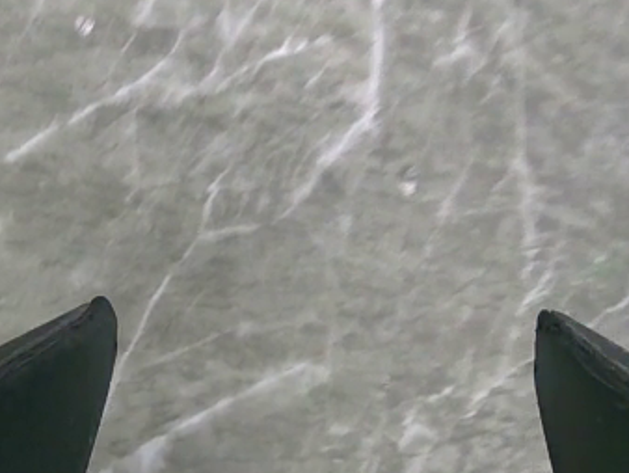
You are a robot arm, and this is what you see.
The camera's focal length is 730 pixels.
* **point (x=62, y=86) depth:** 300 mm
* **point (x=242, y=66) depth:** 343 mm
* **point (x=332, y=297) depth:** 353 mm
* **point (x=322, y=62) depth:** 368 mm
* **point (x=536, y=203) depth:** 437 mm
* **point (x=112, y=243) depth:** 302 mm
